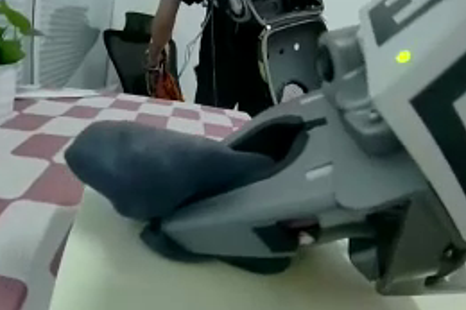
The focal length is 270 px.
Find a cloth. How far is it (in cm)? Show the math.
Pixel: (146, 169)
Edges: (156, 216), (173, 132)
Apparent size = sqrt((173 - 156)^2 + (216 - 132)^2) = 86 px
Real size: about 4.4 cm
Depth = focal length * real size / apparent size = 270 * 4.4 / 86 = 13.8 cm
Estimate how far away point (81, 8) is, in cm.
95.2
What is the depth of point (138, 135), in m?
0.137
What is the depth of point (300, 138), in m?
0.121
